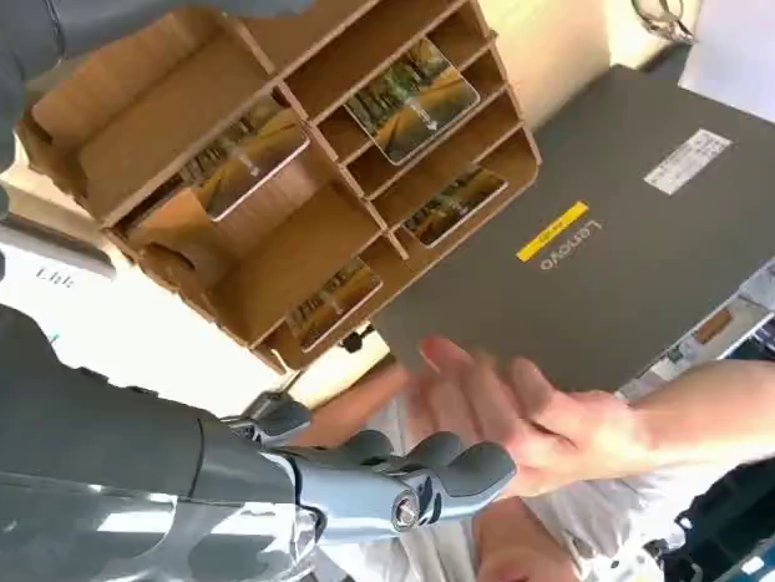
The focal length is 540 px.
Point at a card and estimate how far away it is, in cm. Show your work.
Pixel: (408, 105)
Edges: (370, 136), (453, 67)
Size in pixels = sqrt((453 - 370)^2 + (136 - 67)^2) = 108 px
True size: about 5.1 cm
Distance = focal length * true size / size in pixels = 540 * 5.1 / 108 = 25.5 cm
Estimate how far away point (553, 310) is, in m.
0.42
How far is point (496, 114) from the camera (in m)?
0.29
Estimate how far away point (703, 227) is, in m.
0.40
